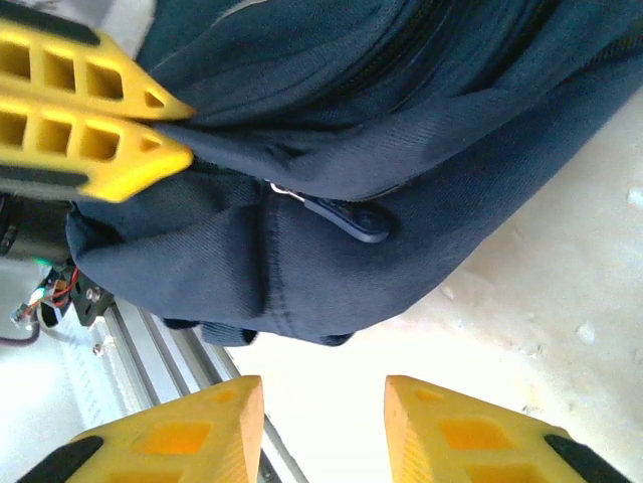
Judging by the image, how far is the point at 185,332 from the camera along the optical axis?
0.943 ft

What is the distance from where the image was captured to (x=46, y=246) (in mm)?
364

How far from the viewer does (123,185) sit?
0.430ft

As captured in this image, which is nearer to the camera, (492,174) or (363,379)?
(492,174)

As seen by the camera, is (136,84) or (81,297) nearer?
(136,84)

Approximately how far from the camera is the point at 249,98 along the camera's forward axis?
0.426 feet

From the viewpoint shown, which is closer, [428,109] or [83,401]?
[428,109]

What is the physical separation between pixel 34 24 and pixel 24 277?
1.574ft

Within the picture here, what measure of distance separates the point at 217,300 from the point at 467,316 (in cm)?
10.8

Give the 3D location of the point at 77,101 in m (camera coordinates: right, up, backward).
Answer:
(-0.075, 0.044, -0.120)

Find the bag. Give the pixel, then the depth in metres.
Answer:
(402,131), 0.110 metres

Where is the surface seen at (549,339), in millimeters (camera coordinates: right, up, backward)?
(90, -37, -156)

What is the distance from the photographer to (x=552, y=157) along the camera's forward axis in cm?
13.3

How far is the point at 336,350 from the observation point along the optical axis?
0.210 meters

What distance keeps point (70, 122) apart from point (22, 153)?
0.64 inches

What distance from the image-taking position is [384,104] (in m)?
0.131

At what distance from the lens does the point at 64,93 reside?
0.389ft

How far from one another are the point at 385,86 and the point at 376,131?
0.028m
